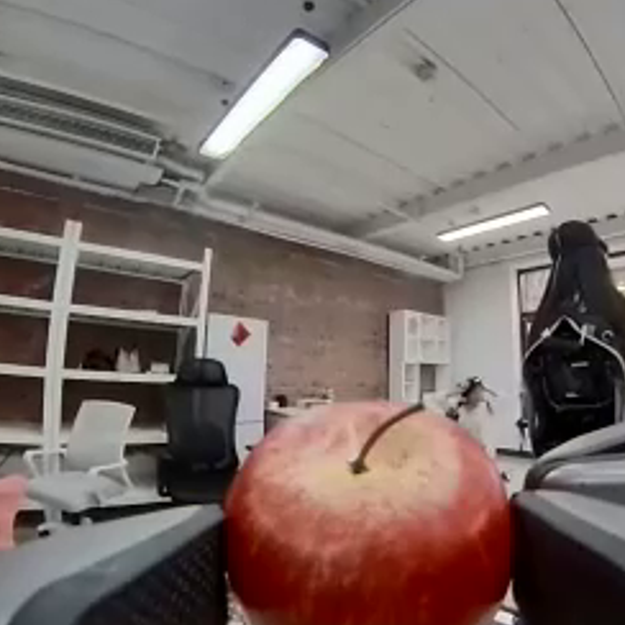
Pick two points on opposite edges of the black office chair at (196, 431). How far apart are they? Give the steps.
True size: about 37.9 cm
Endpoints: (168, 430), (235, 433)
Size in pixels = sqrt((235 - 168)^2 + (433 - 430)^2) = 67 px
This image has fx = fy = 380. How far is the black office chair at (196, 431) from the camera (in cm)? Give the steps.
Depth = focal length * true size / size in pixels = 380 * 37.9 / 67 = 215.0 cm
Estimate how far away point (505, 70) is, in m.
1.806
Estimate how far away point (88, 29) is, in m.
1.451
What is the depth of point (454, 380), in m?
5.079
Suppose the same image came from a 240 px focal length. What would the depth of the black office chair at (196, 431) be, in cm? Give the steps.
Depth = focal length * true size / size in pixels = 240 * 37.9 / 67 = 135.8 cm
